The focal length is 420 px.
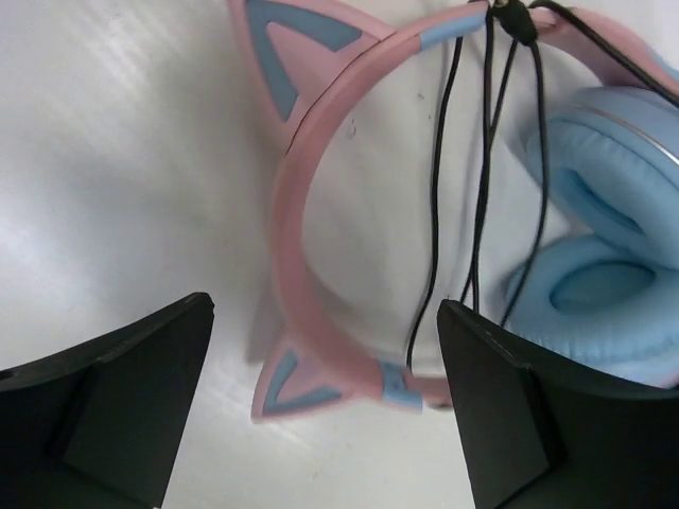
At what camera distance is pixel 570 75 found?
190mm

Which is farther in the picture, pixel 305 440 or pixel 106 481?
pixel 305 440

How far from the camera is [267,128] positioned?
159 mm

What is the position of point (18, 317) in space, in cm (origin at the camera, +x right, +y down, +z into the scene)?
(-12.3, 2.3, 15.8)

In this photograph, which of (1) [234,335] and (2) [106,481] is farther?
(1) [234,335]

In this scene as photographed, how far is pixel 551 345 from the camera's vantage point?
0.183 metres

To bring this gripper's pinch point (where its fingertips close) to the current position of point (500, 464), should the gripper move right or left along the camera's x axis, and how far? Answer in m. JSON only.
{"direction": "right", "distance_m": 0.042}

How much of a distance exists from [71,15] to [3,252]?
0.085m

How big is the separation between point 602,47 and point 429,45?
6.4cm

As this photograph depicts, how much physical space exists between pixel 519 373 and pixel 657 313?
5.04 inches

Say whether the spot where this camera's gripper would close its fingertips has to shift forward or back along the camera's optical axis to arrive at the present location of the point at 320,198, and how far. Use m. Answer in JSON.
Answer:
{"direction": "forward", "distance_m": 0.027}

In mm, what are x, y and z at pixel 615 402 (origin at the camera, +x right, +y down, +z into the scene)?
(36, 19, 53)

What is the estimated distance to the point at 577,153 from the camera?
163mm

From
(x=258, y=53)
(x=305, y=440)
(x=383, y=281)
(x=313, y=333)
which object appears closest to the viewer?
(x=258, y=53)

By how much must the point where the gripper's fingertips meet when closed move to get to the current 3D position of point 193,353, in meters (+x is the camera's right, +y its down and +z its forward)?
(-0.040, 0.014, -0.017)

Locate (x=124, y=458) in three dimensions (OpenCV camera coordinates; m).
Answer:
(-0.047, 0.044, 0.091)

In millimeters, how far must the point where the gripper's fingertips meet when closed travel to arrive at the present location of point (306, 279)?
25

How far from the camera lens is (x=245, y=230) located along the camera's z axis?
172 millimetres

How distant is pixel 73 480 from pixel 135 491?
0.080ft

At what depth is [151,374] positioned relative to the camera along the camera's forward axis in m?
0.103

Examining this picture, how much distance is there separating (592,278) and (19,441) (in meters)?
0.223

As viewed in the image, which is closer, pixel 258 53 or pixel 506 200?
pixel 258 53

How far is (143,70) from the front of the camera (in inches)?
5.53

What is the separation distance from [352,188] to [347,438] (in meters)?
0.143

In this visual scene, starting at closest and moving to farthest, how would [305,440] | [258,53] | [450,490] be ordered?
1. [258,53]
2. [305,440]
3. [450,490]

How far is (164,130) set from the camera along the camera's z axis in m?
0.150

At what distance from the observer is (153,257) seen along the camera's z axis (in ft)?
0.542
